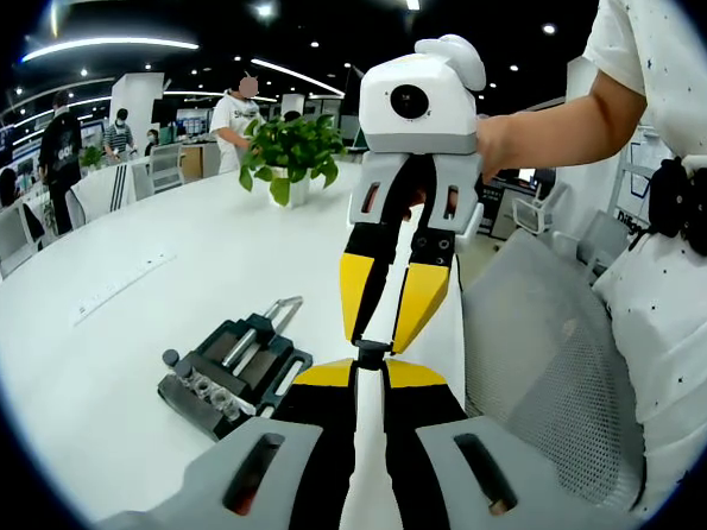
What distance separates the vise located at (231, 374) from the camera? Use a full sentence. The camera is separated from the vise located at (231, 374) by 8 in.
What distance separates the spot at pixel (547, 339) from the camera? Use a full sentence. The camera is separated from the spot at pixel (547, 339) by 9 in.
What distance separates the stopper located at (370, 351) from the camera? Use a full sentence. The camera is separated from the stopper located at (370, 351) by 5 in.
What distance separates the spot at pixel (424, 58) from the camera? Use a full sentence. The camera is separated from the spot at pixel (424, 58) by 4 in.
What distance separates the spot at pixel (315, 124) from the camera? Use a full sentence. The camera is separated from the spot at pixel (315, 124) by 26 in.
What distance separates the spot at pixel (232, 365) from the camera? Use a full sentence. The camera is separated from the spot at pixel (232, 365) by 9 in.
